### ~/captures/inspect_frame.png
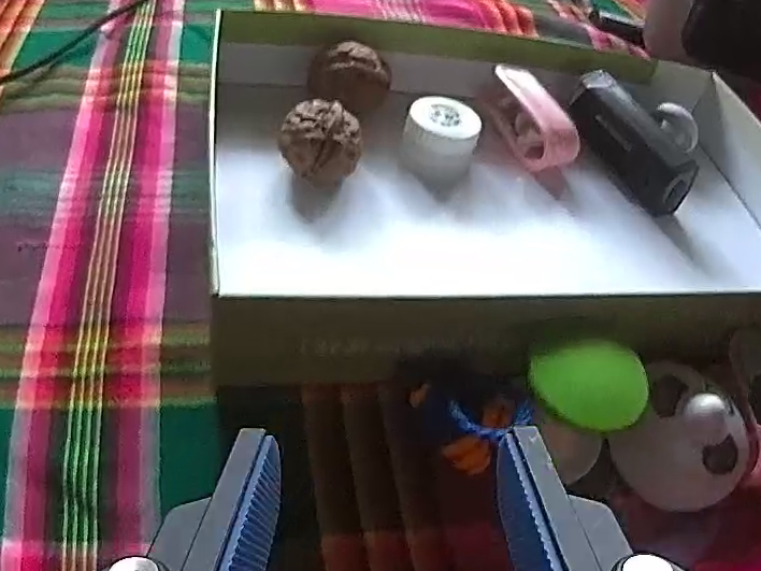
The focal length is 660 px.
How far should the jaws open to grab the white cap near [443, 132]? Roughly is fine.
3 cm.
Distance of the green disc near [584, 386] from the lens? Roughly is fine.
15 cm.
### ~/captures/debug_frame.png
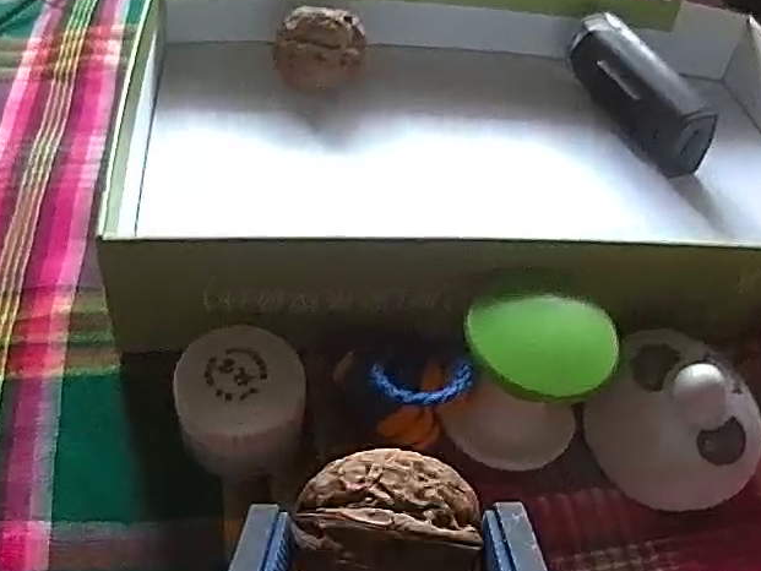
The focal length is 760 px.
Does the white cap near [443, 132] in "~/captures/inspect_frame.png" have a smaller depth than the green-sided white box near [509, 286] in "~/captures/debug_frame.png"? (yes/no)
No.
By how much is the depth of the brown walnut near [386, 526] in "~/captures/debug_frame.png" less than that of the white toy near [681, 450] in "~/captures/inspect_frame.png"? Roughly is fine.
5 cm.
